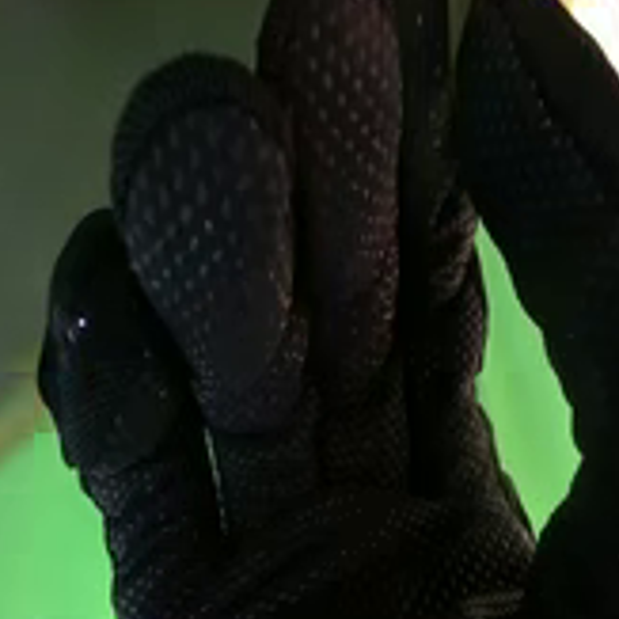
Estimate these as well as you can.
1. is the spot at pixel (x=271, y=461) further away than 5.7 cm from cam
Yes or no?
yes
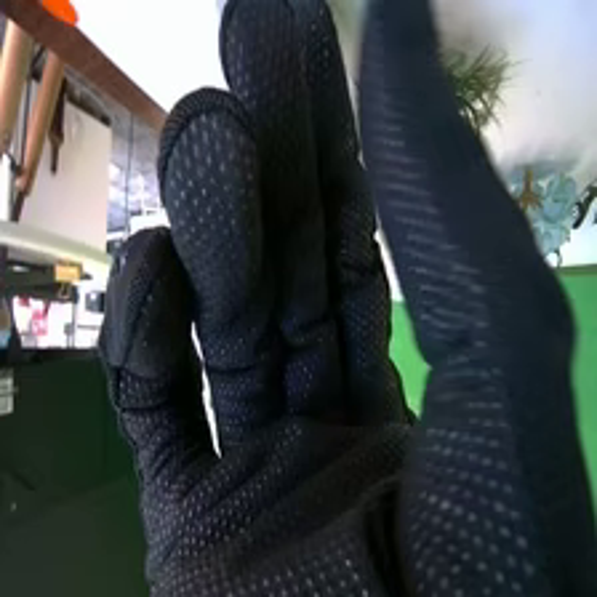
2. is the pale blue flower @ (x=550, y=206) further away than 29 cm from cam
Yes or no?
no
